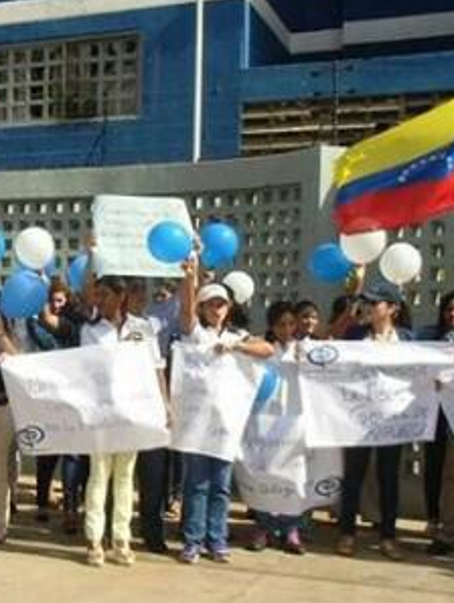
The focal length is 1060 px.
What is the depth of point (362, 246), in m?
7.58
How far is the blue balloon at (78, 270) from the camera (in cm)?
820.3
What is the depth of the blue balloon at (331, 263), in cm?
771.9
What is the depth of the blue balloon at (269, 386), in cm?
656.6
